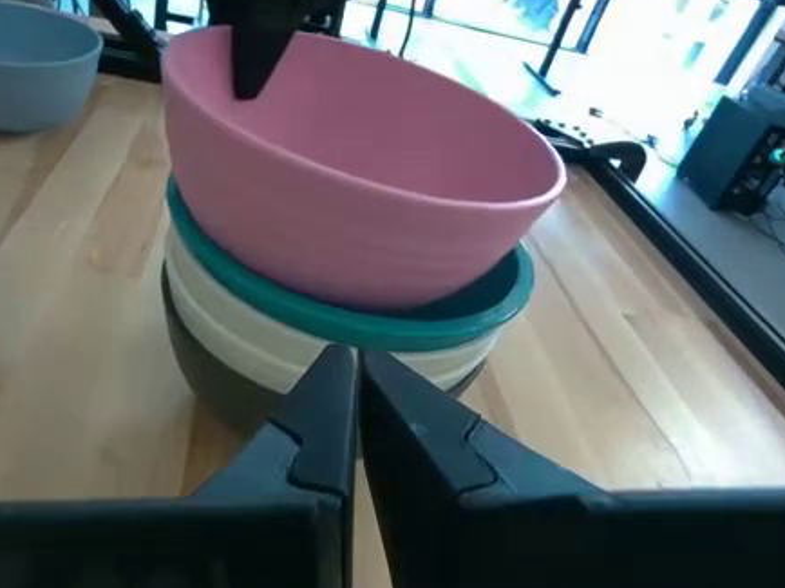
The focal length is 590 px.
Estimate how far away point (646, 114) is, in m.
3.994
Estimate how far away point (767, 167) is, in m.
3.075
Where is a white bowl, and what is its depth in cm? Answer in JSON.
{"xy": [261, 346], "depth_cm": 18.9}
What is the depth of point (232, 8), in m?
0.243
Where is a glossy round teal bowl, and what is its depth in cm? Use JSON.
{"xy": [449, 322], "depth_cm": 18.7}
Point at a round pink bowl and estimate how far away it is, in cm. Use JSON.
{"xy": [328, 199], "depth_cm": 15.4}
